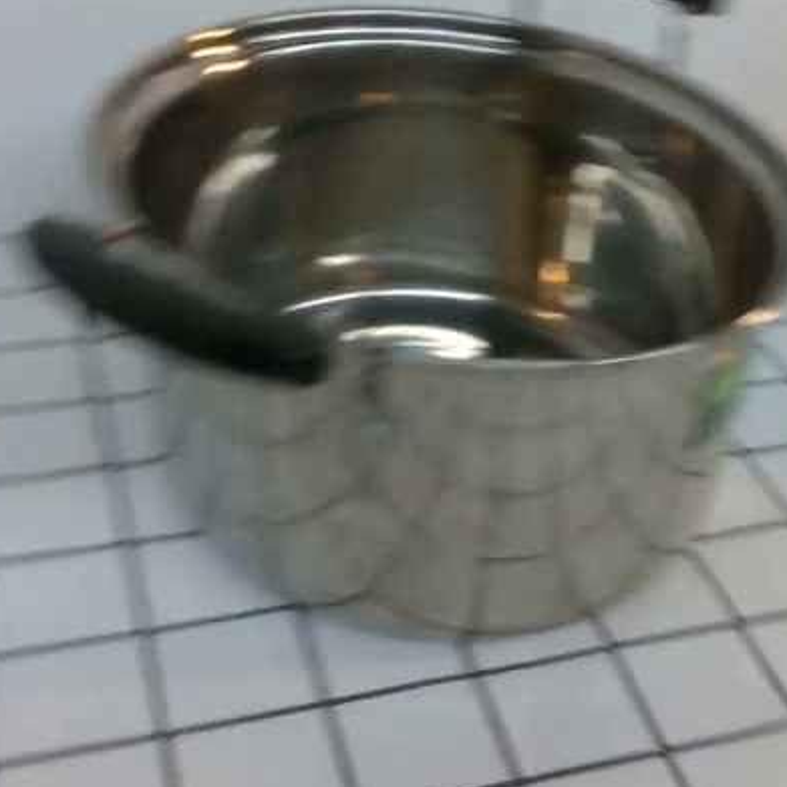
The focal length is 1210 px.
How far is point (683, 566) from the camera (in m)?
0.444
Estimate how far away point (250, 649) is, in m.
0.398
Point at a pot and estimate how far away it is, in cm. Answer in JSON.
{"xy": [455, 264], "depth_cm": 53.5}
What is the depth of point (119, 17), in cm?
53.5
